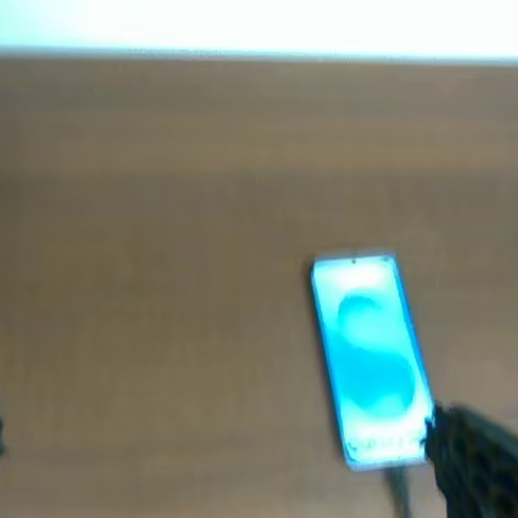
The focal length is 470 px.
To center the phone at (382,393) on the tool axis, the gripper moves 4.8 in to the right and 6.9 in down.
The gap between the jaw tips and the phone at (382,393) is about 11.6 in.
